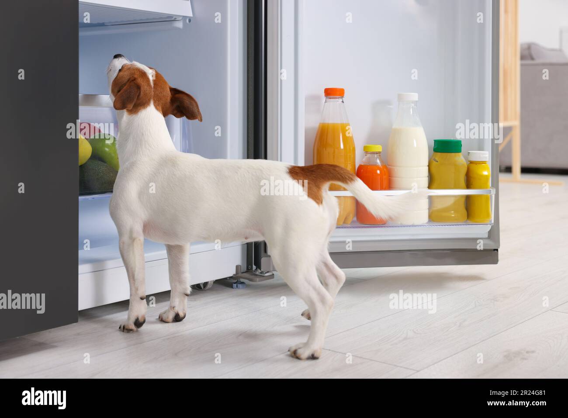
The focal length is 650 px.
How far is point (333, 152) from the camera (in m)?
1.631
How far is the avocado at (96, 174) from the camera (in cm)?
152.6
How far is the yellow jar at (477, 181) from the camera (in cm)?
170.7
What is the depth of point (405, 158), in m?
1.686
